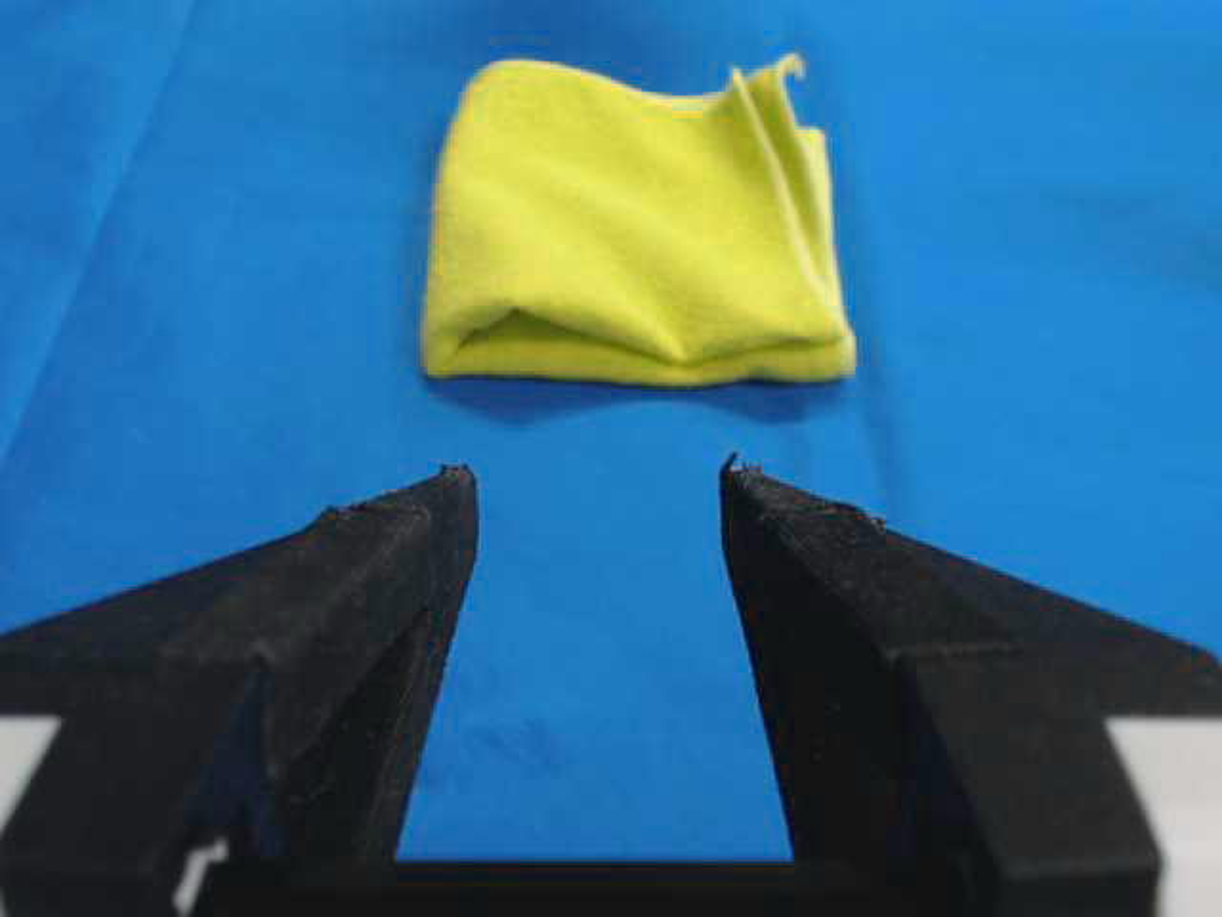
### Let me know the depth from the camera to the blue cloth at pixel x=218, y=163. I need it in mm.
Depth: 474 millimeters.

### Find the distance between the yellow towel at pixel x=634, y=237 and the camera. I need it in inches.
16.6 inches or so.

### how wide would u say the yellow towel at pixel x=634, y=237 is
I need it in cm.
14.0 centimeters wide.

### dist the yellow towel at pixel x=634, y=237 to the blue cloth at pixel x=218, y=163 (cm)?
roughly 17.3 centimeters

